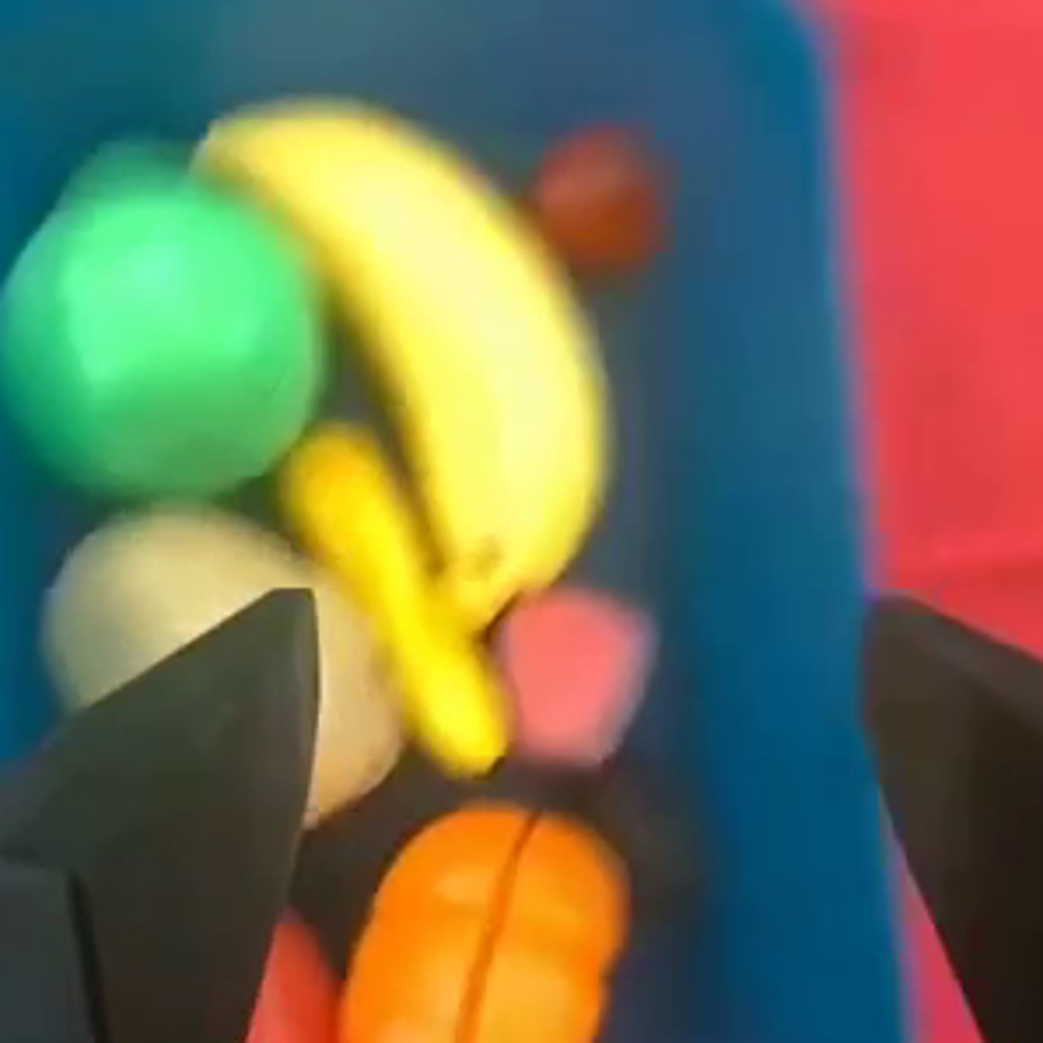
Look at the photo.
**Give your best guess for how wide the green ball at 155,334 is. Use inches. No need to be exact.**
about 2 inches

**the depth at the yellow banana at 432,376? Use inches. No need to be exact.**
about 7 inches

**In this picture, how far from the camera is the orange at 484,960? Use inches. No need to be exact.**
about 6 inches

